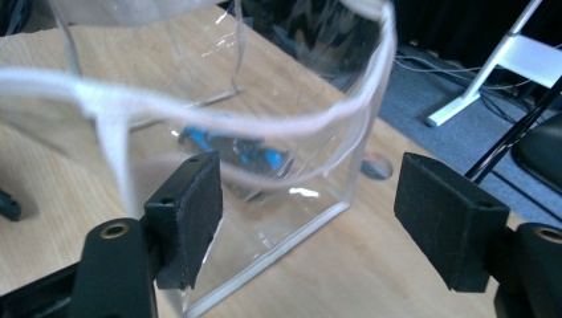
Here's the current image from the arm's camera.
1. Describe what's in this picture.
A robot gripper's two black fingers are over a clear plastic bag or case with white edging on a wooden table, with something blue and dark visible through it and a carpeted floor and furniture legs in the background.
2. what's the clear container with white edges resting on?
On the wooden table.
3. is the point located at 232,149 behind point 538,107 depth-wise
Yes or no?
no
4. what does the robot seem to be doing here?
It seems to be reaching toward the clear plastic container, maybe to grasp it or something in it.
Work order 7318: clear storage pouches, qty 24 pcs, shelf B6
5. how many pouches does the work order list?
The work order lists 24 pcs.
